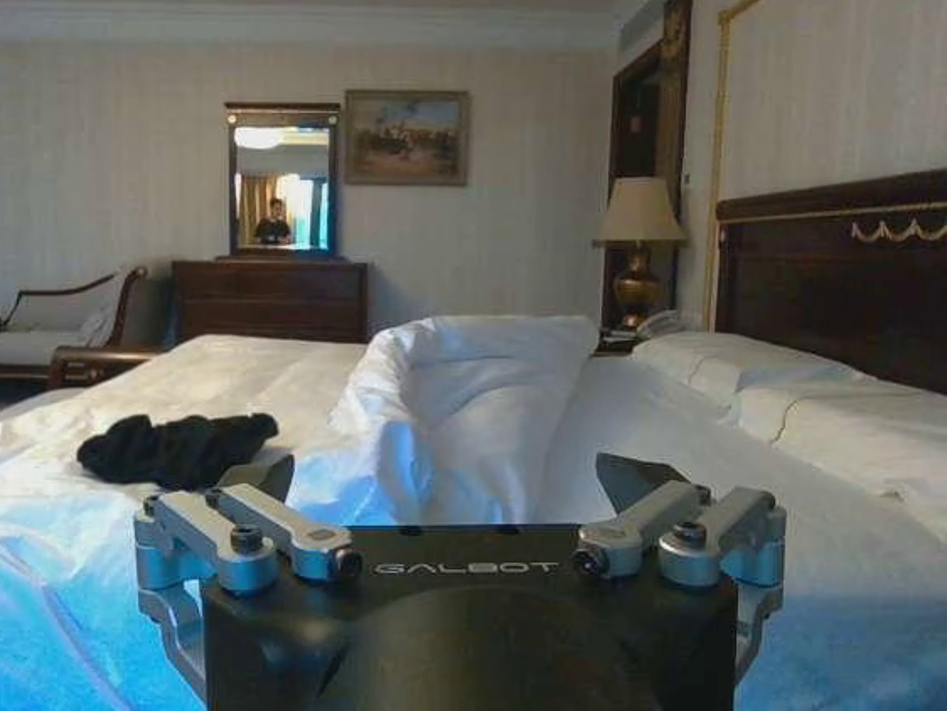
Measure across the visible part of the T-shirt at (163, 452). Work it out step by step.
Actual size ≈ 28.3 cm
Edge pixels: (76, 453), (258, 451)
Size in pixels = √((258 − 76)² + (453 − 451)²) = 182 px
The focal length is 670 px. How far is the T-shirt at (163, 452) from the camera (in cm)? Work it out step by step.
Distance = focal length × actual size ÷ size in pixels = 670 × 28.3 ÷ 182 = 104.2 cm
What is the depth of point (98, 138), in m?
4.312
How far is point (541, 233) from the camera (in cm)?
438.4
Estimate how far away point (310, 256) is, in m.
4.351
